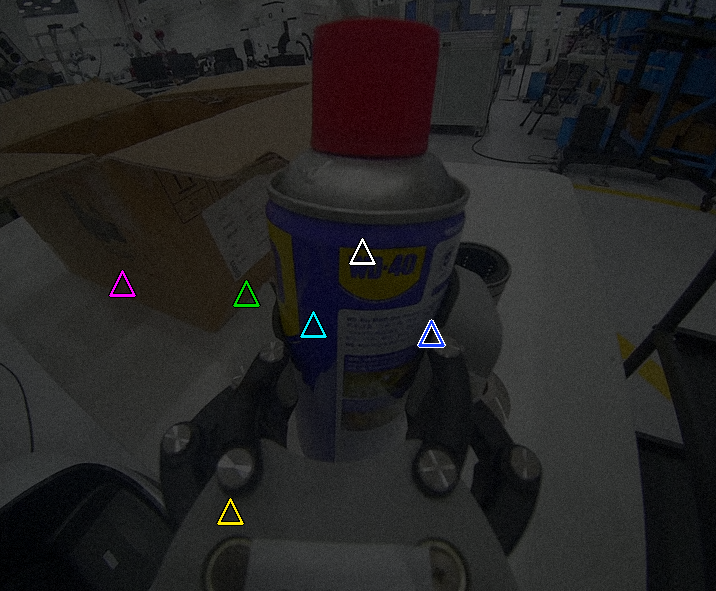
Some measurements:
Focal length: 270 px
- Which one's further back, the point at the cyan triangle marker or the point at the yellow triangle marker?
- The point at the cyan triangle marker.
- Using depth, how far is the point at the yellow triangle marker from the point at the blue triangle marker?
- Roughly 2.9 inches.
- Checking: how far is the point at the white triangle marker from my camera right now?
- Roughly 2.6 inches.
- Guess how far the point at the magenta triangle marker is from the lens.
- Roughly 10.6 inches.
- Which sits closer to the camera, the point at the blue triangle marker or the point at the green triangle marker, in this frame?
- The point at the blue triangle marker.
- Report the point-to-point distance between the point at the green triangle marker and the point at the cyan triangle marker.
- Roughly 8.3 inches.
